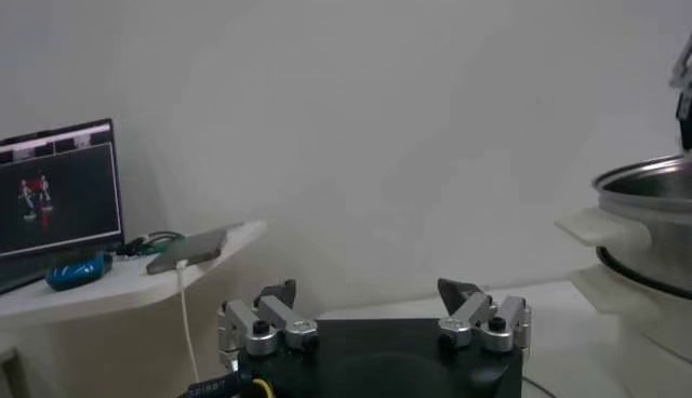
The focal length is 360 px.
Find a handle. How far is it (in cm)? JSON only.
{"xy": [599, 228], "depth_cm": 29.4}
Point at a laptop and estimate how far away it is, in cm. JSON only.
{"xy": [61, 214], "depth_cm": 70.1}
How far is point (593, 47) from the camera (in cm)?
58.3
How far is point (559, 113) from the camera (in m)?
0.61
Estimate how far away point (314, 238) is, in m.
0.72
